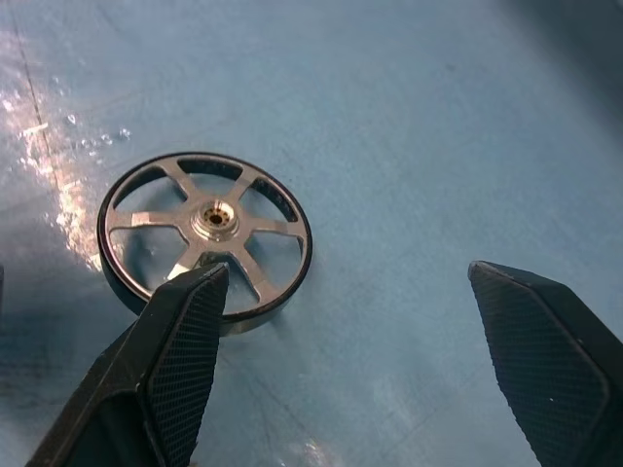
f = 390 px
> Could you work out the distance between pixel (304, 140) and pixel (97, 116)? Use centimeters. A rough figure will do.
about 10 cm
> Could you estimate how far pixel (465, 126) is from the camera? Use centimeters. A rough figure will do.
about 25 cm
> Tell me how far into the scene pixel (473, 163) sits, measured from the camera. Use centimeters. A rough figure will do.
about 24 cm
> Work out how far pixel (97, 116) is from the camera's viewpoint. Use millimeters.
about 185 mm
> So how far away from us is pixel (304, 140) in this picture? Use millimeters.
about 212 mm
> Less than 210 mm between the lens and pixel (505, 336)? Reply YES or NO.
YES
